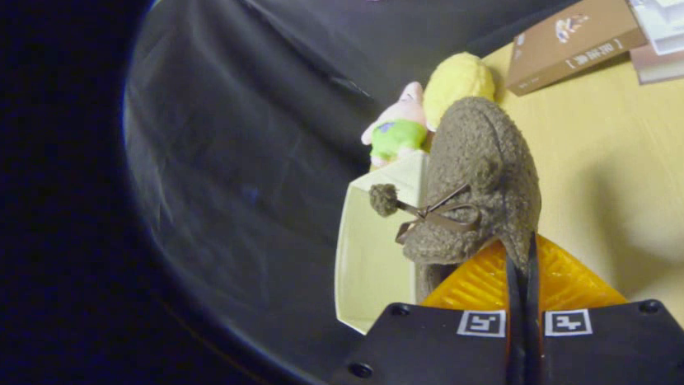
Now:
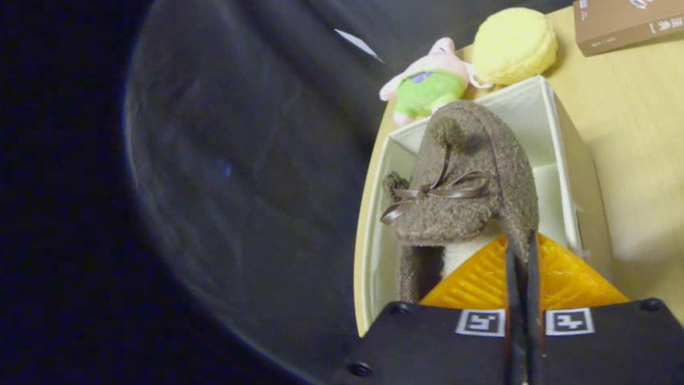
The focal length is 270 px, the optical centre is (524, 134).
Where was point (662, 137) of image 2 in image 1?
[570, 176]
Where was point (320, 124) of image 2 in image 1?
[323, 163]
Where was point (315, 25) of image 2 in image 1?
[310, 77]
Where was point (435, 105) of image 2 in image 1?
[401, 148]
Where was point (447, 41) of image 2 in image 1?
[414, 86]
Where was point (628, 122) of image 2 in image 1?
[542, 162]
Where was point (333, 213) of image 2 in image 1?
hidden
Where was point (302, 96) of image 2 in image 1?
[304, 142]
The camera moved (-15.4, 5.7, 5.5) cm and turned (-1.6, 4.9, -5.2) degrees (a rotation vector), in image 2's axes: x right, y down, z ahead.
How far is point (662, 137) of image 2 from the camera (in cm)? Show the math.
Match in image 1: (570, 176)
Lens distortion: too large to triangulate
Depth by eye ≈ 32.1 cm
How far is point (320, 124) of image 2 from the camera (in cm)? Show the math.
Match in image 1: (323, 163)
Lens distortion: too large to triangulate
Depth by eye ≈ 55.8 cm
